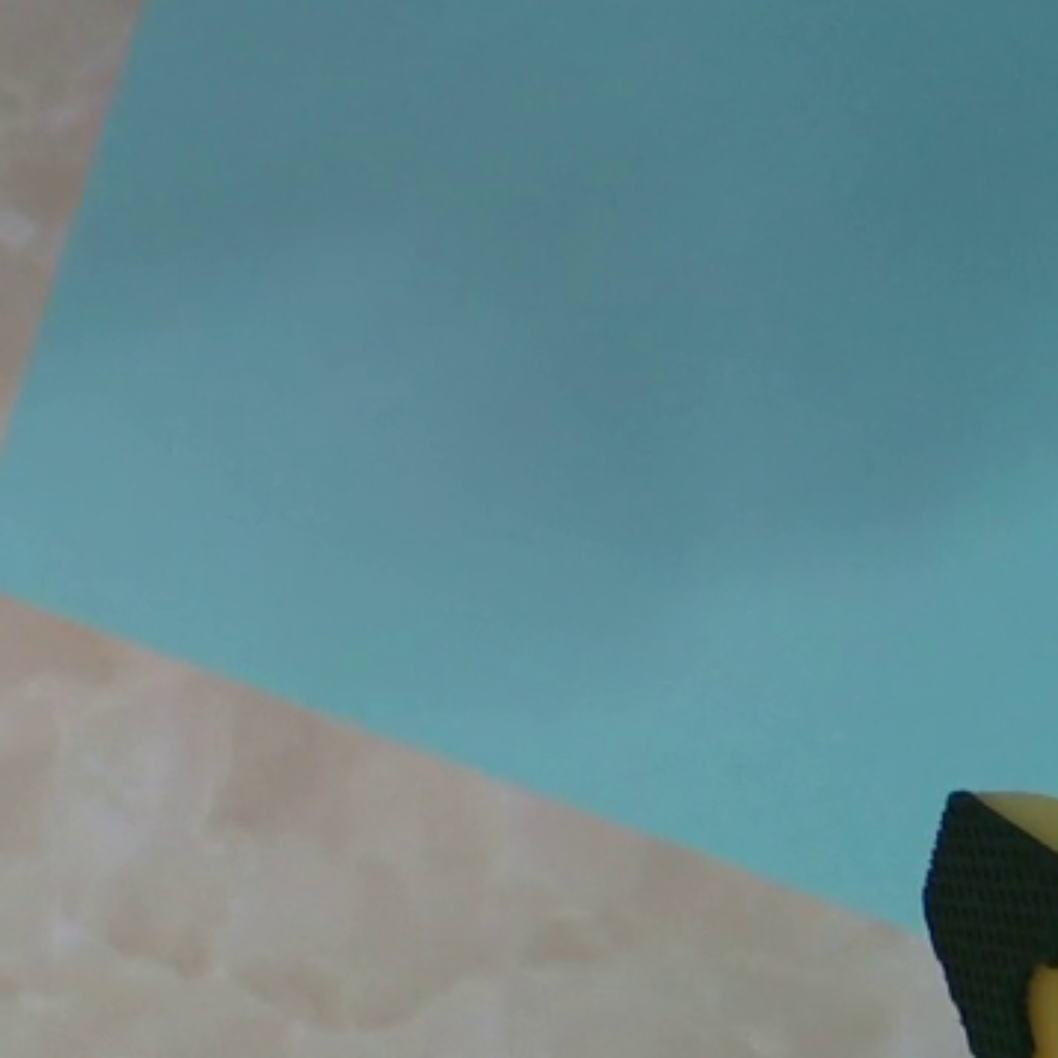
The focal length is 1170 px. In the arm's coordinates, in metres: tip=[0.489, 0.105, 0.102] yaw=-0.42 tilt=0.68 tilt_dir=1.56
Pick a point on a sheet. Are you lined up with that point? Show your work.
Sheet: pixel (727, 188)
Going straight down, the gripper lands at: (553, 731)
Gap right in the picture ~ 0.031 m
Gap up in the picture ~ 0.084 m
Picture right, in the arm's axes = (cos(yaw), sin(yaw)) = (cos(-0.42), sin(-0.42)) = (0.913, -0.408)
Picture up, in the arm's axes = (-sin(yaw), cos(yaw)) = (0.408, 0.913)
Move = gap right * picture right + gap up * picture up = 0.031 * (0.913, -0.408) + 0.084 * (0.408, 0.913) = (0.063, 0.064) m
Target = tip + move = (0.489, 0.105) + (0.063, 0.064) = (0.552, 0.169) m
Length of the move = sqrt(0.063**2 + 0.064**2) = 0.090 m
Lined up (within 0.02 m)? 0.090 >= 0.02, so no
